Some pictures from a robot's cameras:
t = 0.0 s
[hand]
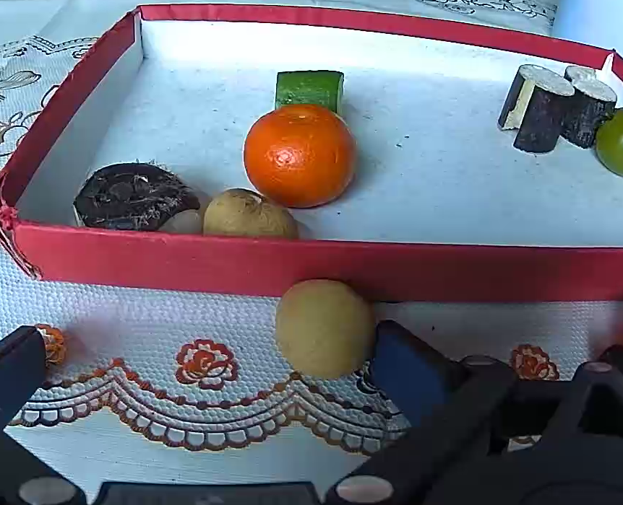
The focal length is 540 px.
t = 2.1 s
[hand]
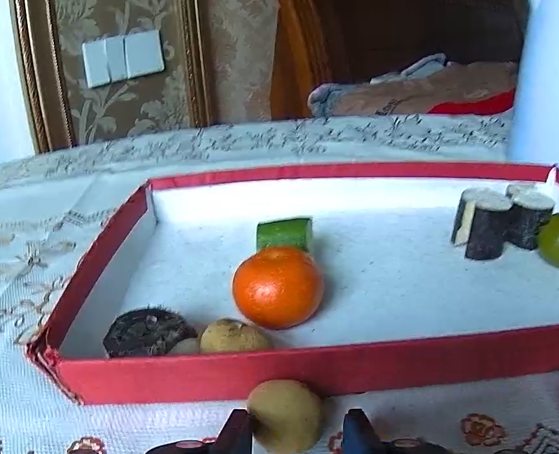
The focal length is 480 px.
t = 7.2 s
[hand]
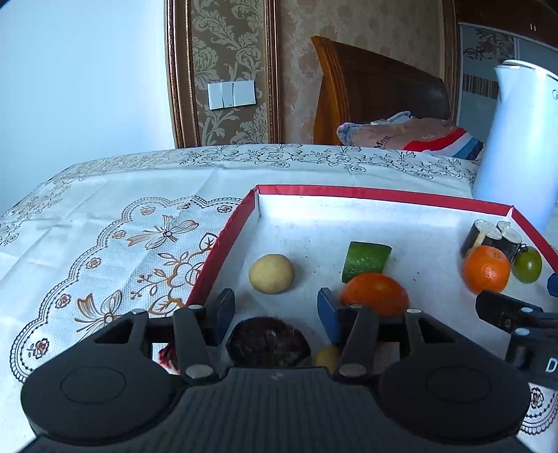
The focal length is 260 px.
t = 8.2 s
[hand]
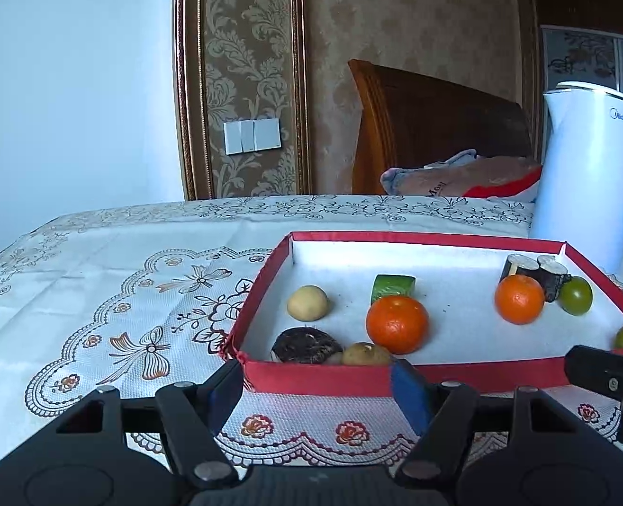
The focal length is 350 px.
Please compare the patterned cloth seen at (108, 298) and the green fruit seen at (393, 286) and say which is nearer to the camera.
The green fruit
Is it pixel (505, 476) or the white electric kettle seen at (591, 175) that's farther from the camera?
The white electric kettle seen at (591, 175)
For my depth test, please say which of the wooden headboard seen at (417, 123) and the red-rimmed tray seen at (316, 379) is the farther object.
The wooden headboard
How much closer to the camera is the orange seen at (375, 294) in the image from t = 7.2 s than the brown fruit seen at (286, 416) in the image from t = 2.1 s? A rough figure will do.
21 mm
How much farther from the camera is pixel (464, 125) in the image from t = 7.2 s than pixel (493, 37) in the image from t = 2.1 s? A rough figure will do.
550 mm
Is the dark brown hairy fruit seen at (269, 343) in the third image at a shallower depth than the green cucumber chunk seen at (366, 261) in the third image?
Yep
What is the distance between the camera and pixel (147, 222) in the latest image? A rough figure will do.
Around 548 mm
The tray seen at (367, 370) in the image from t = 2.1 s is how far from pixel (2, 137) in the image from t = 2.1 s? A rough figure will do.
Around 873 mm
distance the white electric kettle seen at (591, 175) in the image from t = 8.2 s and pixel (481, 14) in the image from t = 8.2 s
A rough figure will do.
Around 2064 mm
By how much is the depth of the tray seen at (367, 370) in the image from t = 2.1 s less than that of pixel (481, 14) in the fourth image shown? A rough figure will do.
1475 mm
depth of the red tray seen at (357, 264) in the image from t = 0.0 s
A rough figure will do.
Around 162 mm
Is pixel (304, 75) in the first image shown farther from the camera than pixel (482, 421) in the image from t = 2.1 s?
Yep
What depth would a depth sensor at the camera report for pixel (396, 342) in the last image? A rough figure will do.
Around 226 mm
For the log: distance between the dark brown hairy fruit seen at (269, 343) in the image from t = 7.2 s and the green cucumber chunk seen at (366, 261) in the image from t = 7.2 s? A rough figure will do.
Around 85 mm
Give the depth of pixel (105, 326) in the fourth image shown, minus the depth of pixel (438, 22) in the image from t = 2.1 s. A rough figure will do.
-1374 mm
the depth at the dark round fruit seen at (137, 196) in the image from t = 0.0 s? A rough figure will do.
Around 171 mm
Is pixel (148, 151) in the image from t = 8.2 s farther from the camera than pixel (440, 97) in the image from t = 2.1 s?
Nope
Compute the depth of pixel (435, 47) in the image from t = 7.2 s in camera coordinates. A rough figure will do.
Around 1613 mm
